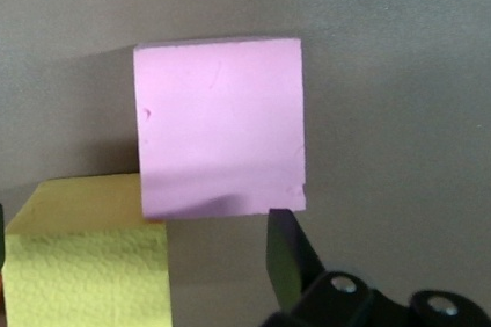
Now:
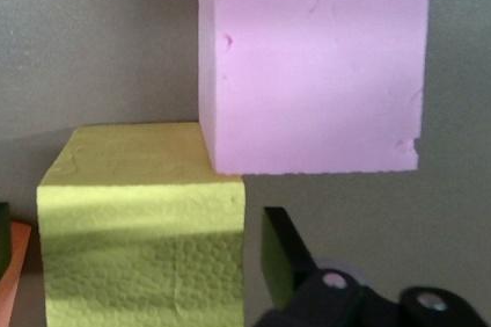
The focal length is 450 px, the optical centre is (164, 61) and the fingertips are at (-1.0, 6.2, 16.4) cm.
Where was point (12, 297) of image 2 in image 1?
out of view
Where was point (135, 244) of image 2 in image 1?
[80, 280]
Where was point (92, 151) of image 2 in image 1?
[50, 202]
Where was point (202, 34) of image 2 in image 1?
[137, 102]
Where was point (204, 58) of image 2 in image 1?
[138, 122]
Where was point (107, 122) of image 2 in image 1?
[68, 175]
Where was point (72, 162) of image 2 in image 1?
[31, 213]
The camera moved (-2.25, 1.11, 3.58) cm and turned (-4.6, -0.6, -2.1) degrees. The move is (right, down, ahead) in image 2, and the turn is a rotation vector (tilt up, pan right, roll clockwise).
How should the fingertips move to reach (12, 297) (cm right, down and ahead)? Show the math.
Same point in image 1: out of view, so can't triangulate
Estimated depth: about 19.1 cm
Right of the camera = (x - centre x) * depth / focal length = (12 - 164) * 19.1 / 450 = -6.5 cm
Down from the camera = (y - centre y) * depth / focal length = (297 - 61) * 19.1 / 450 = 10.0 cm
Offset = (right, down, depth) - fingertips = (-6.5, 10.0, 19.1) - (-1.0, 6.2, 16.4) = (-5.5, 3.8, 2.7) cm
Would closing now pinch that exact spot? no
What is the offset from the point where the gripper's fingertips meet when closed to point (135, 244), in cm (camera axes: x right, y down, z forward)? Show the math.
Same point in image 1: (80, 280)
Lens distortion: small
With the camera's turn undone = (80, 280) rotated by (4.6, 0.6, 2.1) degrees = (81, 234)
Parallax in x = 81 - 135 = -54 px
Pixels from centre = 81 - 164 = -83 px
Depth = (focal length * move right - pixels from centre * move ahead) / parallax = (450 * (-2.25) - (-83) * 3.58) / (-54) = (-1012.5 - (-297.14)) / (-54) = -715.36 / (-54) = 13.2 cm
Right of the camera = (x - centre x) * depth / focal length = (135 - 164) * 13.2 / 450 = -0.9 cm
Down from the camera = (y - centre y) * depth / focal length = (244 - 61) * 13.2 / 450 = 5.4 cm
Offset = (right, down, depth) - fingertips = (-0.9, 5.4, 13.2) - (-1.0, 6.2, 16.4) = (0.1, -0.8, -3.2) cm
Would closing now pinch that exact spot? maybe
